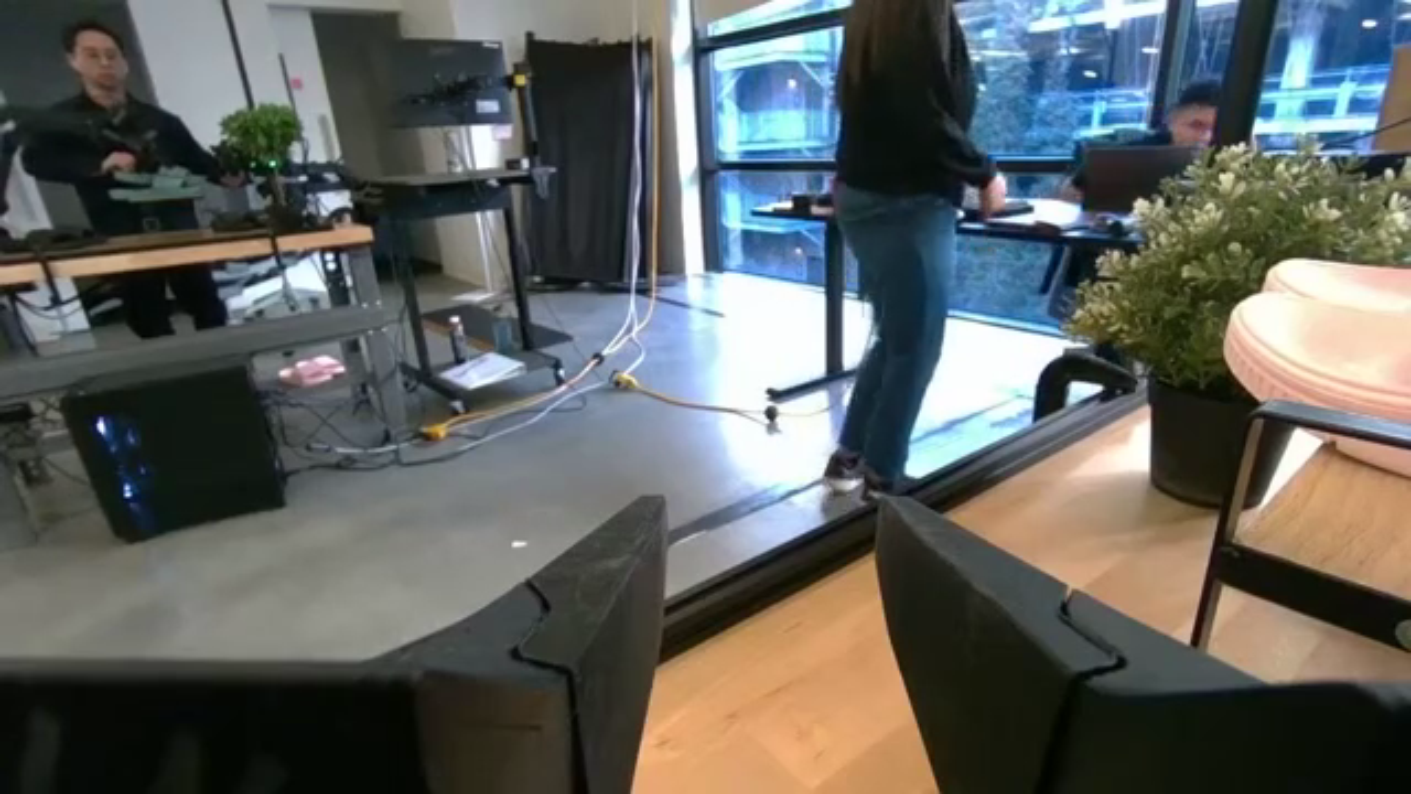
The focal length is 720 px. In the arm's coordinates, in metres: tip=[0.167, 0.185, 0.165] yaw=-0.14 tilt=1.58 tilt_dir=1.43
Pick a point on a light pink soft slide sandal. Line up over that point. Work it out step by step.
Light pink soft slide sandal: pixel (1350, 285)
Where the gripper would land: below the image
Gap right in the image: about 0.240 m
Gap up in the image: about 0.182 m
Image right, in the arm's axes = (cos(yaw), sin(yaw)) = (cos(-0.14), sin(-0.14)) = (0.990, -0.140)
Image up, in the arm's axes = (-sin(yaw), cos(yaw)) = (0.140, 0.990)
Move = gap right * image right + gap up * image up = 0.240 * (0.990, -0.140) + 0.182 * (0.140, 0.990) = (0.263, 0.147) m
New position = tip + move = (0.167, 0.185) + (0.263, 0.147) = (0.430, 0.332) m
Length of the move = sqrt(0.263^2 + 0.147^2) = 0.301 m
Lined up before moving (within 0.02 m)? 0.301 >= 0.02, so no
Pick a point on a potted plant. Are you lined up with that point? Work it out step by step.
Potted plant: pixel (1257, 210)
Where the gripper would land: below the image
Gap right in the image: about 0.294 m
Gap up in the image: about 0.313 m
Image right, in the arm's axes = (cos(yaw), sin(yaw)) = (cos(-0.14), sin(-0.14)) = (0.990, -0.140)
Image up, in the arm's axes = (-sin(yaw), cos(yaw)) = (0.140, 0.990)
Move = gap right * image right + gap up * image up = 0.294 * (0.990, -0.140) + 0.313 * (0.140, 0.990) = (0.335, 0.269) m
New position = tip + move = (0.167, 0.185) + (0.335, 0.269) = (0.502, 0.454) m
Length of the move = sqrt(0.335^2 + 0.269^2) = 0.430 m
Lined up (within 0.02 m)? 0.430 >= 0.02, so no
